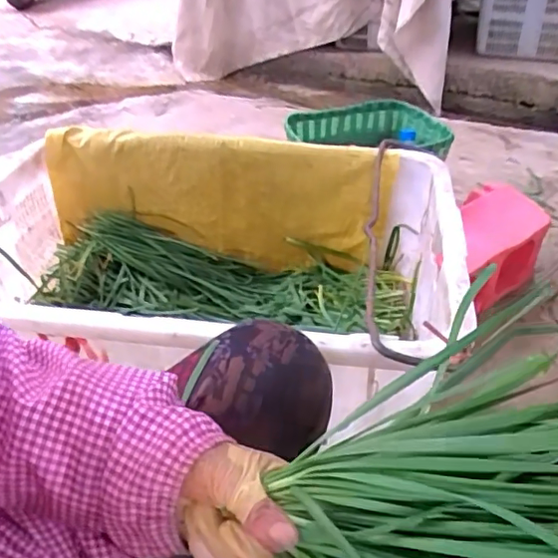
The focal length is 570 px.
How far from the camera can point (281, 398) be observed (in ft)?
1.514

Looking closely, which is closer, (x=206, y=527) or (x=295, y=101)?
(x=206, y=527)

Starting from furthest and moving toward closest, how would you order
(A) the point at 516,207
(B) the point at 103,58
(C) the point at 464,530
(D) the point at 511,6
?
(B) the point at 103,58 → (D) the point at 511,6 → (A) the point at 516,207 → (C) the point at 464,530

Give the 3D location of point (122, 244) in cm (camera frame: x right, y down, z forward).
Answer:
(-26.8, -5.9, 97.2)

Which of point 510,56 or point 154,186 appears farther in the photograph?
point 510,56

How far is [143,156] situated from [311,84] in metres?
1.846

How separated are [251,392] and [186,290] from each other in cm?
53.3

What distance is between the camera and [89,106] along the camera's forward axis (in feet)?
7.095

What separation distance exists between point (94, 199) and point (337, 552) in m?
0.830

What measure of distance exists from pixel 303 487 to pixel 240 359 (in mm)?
143

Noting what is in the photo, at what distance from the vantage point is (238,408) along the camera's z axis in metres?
0.449

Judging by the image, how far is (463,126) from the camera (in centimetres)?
200.7

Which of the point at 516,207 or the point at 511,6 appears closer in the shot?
the point at 516,207

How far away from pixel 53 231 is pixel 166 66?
5.616 feet

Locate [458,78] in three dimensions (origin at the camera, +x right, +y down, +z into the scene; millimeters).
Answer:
(737, -823, 2328)

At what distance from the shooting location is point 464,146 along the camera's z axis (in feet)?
6.104

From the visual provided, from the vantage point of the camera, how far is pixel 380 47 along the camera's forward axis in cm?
225.2

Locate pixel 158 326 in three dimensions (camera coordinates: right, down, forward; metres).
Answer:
(-0.121, 0.048, 0.571)

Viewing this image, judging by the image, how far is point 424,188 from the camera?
2.948 ft

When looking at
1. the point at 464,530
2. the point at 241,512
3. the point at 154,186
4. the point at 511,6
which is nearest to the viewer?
the point at 464,530

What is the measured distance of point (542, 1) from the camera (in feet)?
6.998

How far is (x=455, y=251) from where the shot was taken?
689mm

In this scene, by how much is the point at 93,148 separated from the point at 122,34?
6.251 feet
